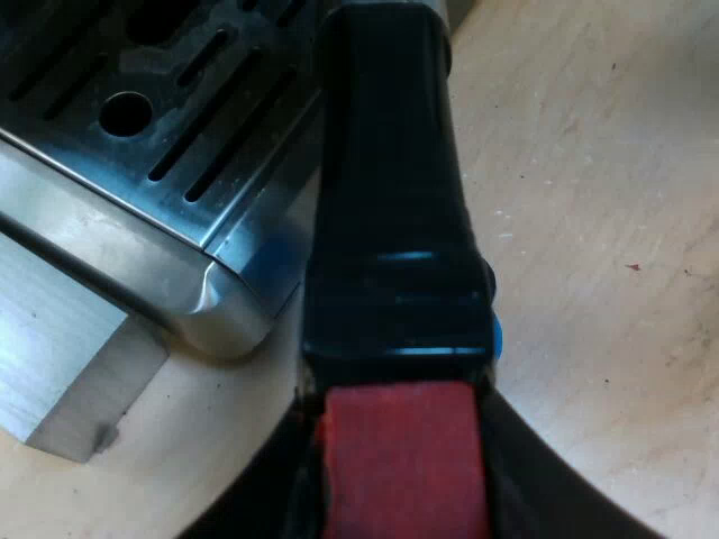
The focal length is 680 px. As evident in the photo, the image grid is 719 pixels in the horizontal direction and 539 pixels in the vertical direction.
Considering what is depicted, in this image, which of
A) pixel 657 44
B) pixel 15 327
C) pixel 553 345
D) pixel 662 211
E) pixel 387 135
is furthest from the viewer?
pixel 657 44

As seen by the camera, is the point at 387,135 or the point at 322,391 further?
the point at 387,135

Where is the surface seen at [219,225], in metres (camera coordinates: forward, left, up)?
(0.235, 0.051, 0.021)

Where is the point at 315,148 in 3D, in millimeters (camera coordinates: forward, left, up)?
(251, 20, 51)

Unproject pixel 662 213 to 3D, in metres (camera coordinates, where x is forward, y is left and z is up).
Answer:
(0.302, -0.129, 0.032)

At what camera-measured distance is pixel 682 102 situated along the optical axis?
0.324 meters

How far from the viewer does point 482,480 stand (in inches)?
3.44

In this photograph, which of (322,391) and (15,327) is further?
(15,327)

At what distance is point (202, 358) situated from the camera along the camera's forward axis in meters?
0.277

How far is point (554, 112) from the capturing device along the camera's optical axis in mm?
322

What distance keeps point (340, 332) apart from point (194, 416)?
0.195 metres

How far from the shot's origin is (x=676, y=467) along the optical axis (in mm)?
262

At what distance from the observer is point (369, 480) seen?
8.2 centimetres

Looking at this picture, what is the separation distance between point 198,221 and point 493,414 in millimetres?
160

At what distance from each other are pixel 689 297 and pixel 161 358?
21.8 centimetres

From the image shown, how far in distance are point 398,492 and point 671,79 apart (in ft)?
1.022

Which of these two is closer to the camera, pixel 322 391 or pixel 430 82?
pixel 322 391

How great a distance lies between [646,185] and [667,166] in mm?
15

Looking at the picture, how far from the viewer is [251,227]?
23.7 centimetres

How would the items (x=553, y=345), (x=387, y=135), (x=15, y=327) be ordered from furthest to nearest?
(x=553, y=345)
(x=15, y=327)
(x=387, y=135)

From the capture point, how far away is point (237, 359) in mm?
277

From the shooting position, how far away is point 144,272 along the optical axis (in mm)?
232

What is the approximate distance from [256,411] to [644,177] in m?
0.199
